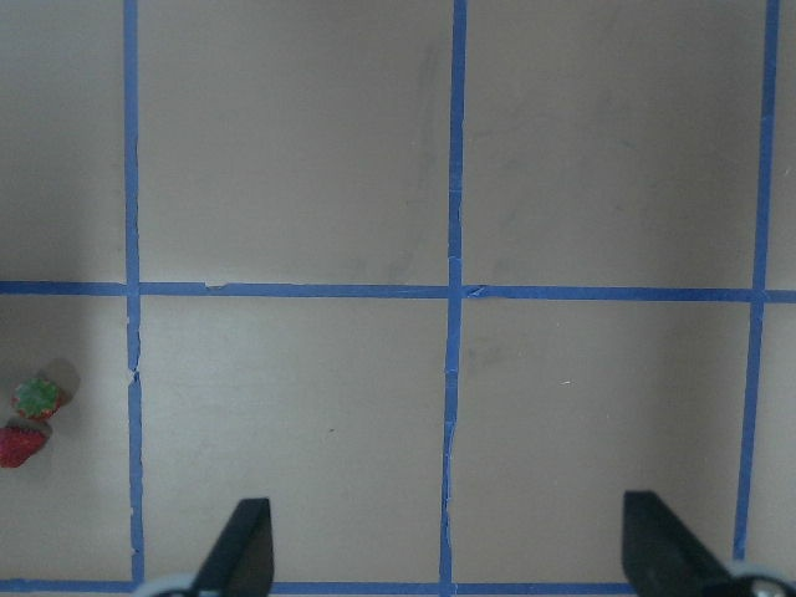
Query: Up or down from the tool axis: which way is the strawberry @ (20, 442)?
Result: It's down in the gripper's frame.
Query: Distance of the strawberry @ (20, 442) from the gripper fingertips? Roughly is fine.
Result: 40 cm from the fingertips.
